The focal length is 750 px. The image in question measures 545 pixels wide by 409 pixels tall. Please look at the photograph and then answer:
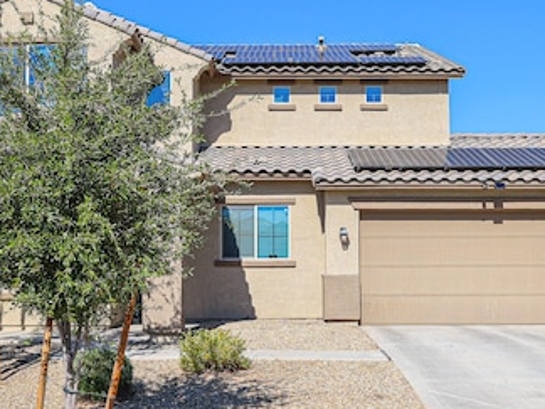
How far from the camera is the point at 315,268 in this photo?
676 inches

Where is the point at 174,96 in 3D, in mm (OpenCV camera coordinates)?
(-2276, -2491, 17308)

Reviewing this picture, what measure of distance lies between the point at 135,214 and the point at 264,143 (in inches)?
536

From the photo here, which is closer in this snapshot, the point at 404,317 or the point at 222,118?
the point at 404,317

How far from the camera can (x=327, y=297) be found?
1622cm

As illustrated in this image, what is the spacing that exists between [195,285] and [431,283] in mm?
5223

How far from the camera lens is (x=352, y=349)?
13.1m

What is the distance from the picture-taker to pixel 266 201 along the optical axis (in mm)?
17190

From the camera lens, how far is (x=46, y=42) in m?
6.79

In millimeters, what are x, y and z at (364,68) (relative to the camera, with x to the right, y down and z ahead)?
(2412, -3583, 19628)

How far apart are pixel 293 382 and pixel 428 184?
7134mm

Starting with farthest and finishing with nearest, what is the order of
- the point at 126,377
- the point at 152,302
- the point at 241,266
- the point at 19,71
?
1. the point at 241,266
2. the point at 152,302
3. the point at 126,377
4. the point at 19,71

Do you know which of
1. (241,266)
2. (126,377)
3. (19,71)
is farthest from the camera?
(241,266)

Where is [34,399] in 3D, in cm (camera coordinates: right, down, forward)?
(-309, 254, 973)

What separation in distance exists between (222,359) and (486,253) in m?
7.80

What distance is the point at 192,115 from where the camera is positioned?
269 inches

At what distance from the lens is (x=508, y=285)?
16527 mm

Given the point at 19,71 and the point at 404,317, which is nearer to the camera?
the point at 19,71

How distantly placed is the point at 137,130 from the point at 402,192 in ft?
36.1

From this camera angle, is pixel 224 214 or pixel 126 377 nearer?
pixel 126 377

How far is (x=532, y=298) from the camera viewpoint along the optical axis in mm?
16506

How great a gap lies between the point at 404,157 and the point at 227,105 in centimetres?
519

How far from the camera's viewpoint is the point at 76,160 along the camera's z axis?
5.85 meters
